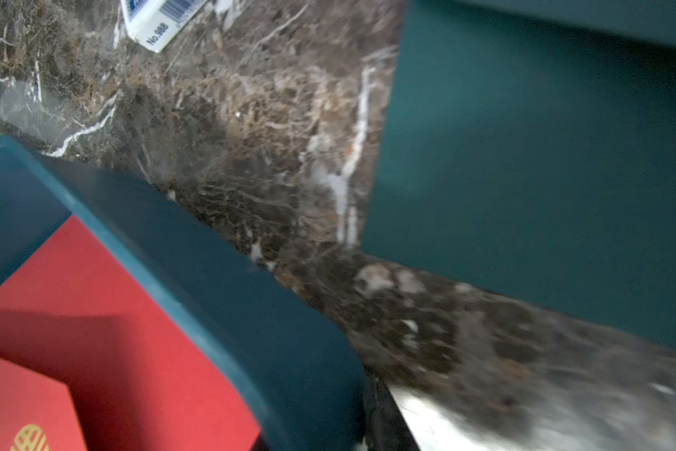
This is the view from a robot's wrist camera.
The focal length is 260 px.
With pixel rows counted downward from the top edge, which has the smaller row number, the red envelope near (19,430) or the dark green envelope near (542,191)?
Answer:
the dark green envelope
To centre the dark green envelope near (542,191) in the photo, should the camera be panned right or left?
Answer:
right
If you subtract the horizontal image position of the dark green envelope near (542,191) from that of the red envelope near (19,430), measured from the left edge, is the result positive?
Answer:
no
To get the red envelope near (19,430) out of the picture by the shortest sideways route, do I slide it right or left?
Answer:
left
